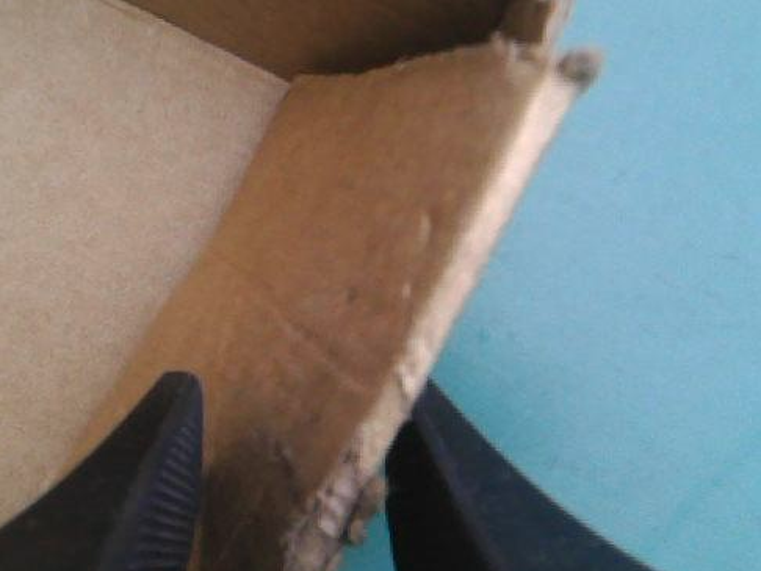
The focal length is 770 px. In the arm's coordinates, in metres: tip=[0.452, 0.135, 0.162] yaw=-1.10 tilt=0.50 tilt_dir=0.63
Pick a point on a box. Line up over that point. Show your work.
Box: at (122, 136)
Where the gripper would land: (295, 429)
Error right in the picture ≈ -0.050 m
Error up in the picture ≈ 0.063 m
Picture right, in the arm's axes = (cos(yaw), sin(yaw)) = (cos(-1.10), sin(-1.10)) = (0.454, -0.891)
Picture up, in the arm's axes = (-sin(yaw), cos(yaw)) = (0.891, 0.454)
Move = error right × picture right + error up × picture up = -0.050 × (0.454, -0.891) + 0.063 × (0.891, 0.454) = (0.033, 0.073) m
Goal = tip + move = (0.452, 0.135) + (0.033, 0.073) = (0.485, 0.208) m
Length of the move = √(0.033² + 0.073²) = 0.080 m
Lined up already (within 0.02 m)? 0.080 ≥ 0.02, so no
